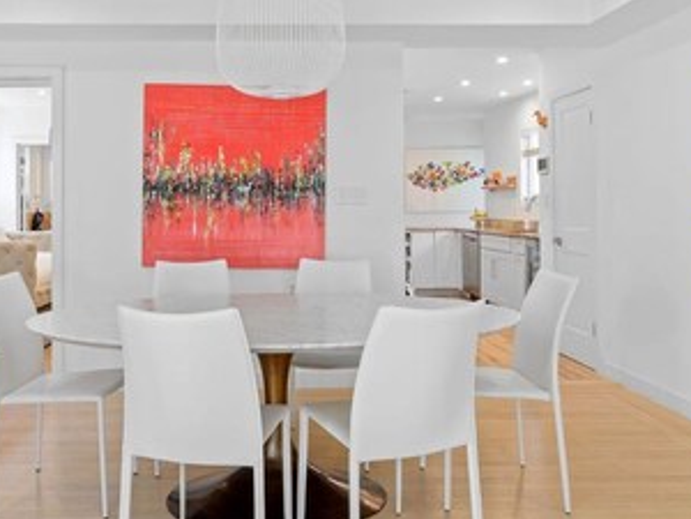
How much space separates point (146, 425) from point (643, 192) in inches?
140

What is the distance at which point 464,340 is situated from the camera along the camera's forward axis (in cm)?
241

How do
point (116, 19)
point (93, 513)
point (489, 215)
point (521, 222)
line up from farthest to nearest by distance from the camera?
1. point (489, 215)
2. point (521, 222)
3. point (116, 19)
4. point (93, 513)

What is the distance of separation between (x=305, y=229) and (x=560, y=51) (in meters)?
2.49

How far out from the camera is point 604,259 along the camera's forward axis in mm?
5300

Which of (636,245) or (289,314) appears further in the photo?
(636,245)

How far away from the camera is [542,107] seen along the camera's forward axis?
6.38 metres

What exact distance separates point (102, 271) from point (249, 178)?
1.13 meters

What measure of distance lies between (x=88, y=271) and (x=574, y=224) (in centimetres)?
343

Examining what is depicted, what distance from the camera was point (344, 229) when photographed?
5.09m

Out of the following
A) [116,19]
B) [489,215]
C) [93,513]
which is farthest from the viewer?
[489,215]

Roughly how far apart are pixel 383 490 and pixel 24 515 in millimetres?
1412

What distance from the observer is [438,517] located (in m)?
3.00

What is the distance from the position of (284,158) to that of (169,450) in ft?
9.76

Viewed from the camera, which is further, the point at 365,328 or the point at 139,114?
the point at 139,114

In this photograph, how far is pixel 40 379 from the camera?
10.3ft

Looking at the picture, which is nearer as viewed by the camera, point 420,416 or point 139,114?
point 420,416

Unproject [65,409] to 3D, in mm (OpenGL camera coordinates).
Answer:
(-1641, -869, -4458)

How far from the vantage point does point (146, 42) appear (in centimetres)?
486

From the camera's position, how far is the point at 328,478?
324 centimetres

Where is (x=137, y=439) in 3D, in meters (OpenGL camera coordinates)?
(-0.63, -0.53, -2.31)

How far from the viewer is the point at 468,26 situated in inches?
183

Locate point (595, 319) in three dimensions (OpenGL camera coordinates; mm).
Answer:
(1689, -395, -5495)
